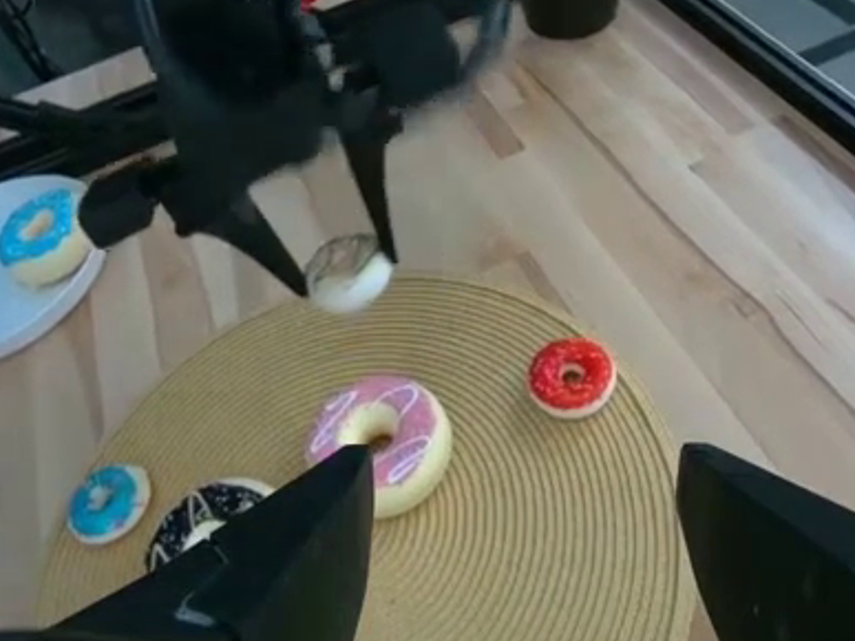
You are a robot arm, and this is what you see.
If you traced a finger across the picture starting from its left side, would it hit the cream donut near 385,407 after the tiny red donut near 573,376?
No
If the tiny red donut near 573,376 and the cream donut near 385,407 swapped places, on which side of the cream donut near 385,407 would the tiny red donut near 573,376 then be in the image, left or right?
Left
